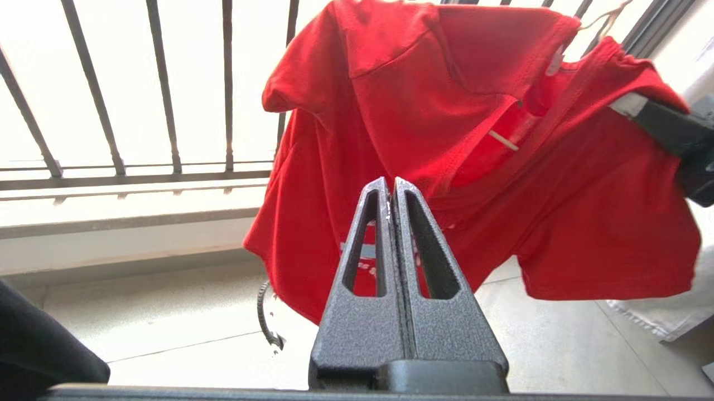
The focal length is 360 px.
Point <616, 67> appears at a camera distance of 28.9 centimetres.
